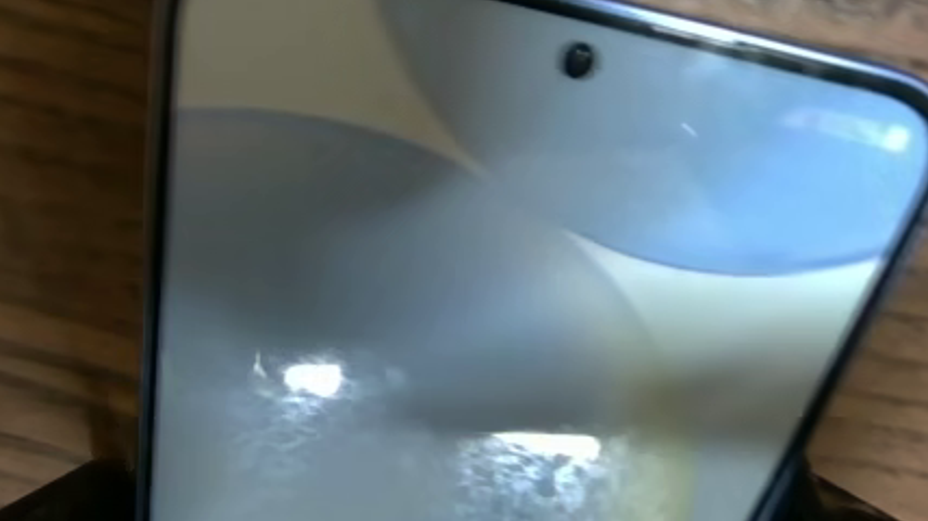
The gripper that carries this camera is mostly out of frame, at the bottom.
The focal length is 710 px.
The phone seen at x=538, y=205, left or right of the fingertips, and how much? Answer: Right: 0.9 cm
